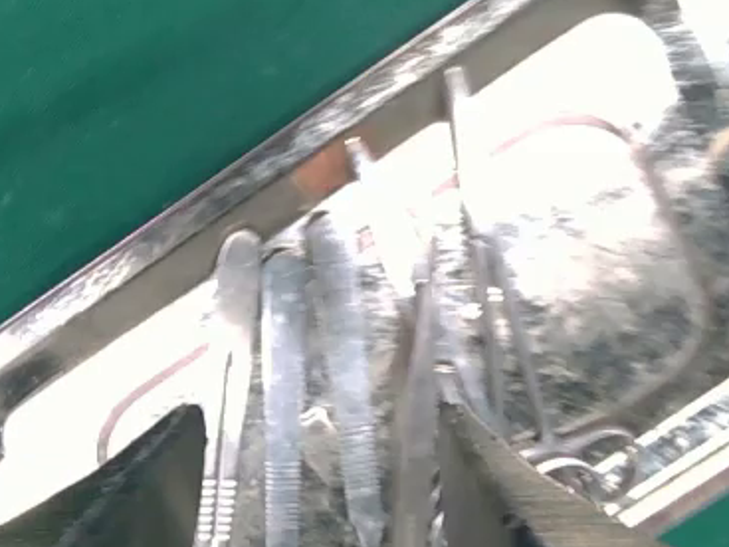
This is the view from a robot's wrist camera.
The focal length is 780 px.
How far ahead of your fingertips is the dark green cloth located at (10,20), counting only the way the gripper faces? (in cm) Around 7.5 cm to go.
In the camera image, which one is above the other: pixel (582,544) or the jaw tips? The jaw tips appear above pixel (582,544) in the camera image.
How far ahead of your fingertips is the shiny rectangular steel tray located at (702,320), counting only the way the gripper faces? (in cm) Around 5.9 cm to go.
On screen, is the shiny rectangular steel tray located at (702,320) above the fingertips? Yes.
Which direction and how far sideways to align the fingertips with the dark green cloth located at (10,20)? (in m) 0.069 m left to line up with the dark green cloth located at (10,20).
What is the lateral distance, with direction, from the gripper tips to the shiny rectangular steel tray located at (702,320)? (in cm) I'd say 10.5 cm right.
